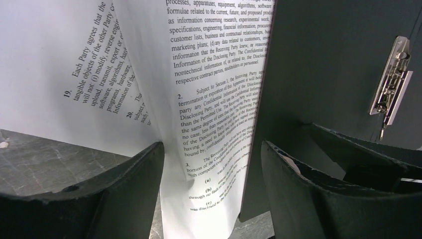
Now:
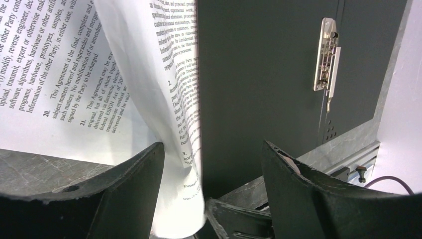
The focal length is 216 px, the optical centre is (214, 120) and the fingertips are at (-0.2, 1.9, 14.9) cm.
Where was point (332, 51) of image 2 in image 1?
[401, 74]
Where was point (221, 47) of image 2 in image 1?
[288, 62]
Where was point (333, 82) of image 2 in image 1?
[395, 109]
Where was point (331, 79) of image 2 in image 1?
[393, 105]
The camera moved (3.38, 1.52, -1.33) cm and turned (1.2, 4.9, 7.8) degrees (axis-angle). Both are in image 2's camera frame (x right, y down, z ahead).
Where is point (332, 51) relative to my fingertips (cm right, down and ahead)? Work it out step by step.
In image 1: (401, 74)
Lens distortion: small
With the camera's turn undone = (401, 74) rotated by (-1.2, -4.9, -7.8) degrees = (363, 60)
Disparity in x = 363 - 332 = 31 px
Pixels from centre = 363 - 214 = 149 px
Depth = (focal length × move right - pixels from centre × move ahead) / disparity = (216 × 3.38 - 149 × (-1.33)) / 31 = (730.08 - (-198.17)) / 31 = 928.25 / 31 = 29.9 cm
Right of the camera ≈ 16.6 cm
Down from the camera ≈ -9.7 cm
From the fingertips = (right, down, depth) - fingertips = (16.6, -9.7, 29.9) - (-0.2, 1.9, 14.9) = (16.8, -11.6, 15.0) cm
Between the fingers? no
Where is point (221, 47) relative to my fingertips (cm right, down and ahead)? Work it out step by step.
In image 1: (288, 62)
Lens distortion: small
With the camera's turn undone = (288, 62) rotated by (-1.2, -4.9, -7.8) degrees = (260, 60)
Disparity in x = 260 - 221 = 39 px
Pixels from centre = 260 - 214 = 46 px
Depth = (focal length × move right - pixels from centre × move ahead) / disparity = (216 × 3.38 - 46 × (-1.33)) / 39 = (730.08 - (-61.18)) / 39 = 791.26 / 39 = 20.3 cm
Right of the camera = (x - centre x) × depth / focal length = (221 - 214) × 20.3 / 216 = 0.7 cm
Down from the camera = (y - centre y) × depth / focal length = (47 - 120) × 20.3 / 216 = -6.9 cm
From the fingertips = (right, down, depth) - fingertips = (0.7, -6.9, 20.3) - (-0.2, 1.9, 14.9) = (0.9, -8.8, 5.4) cm
Between the fingers? no
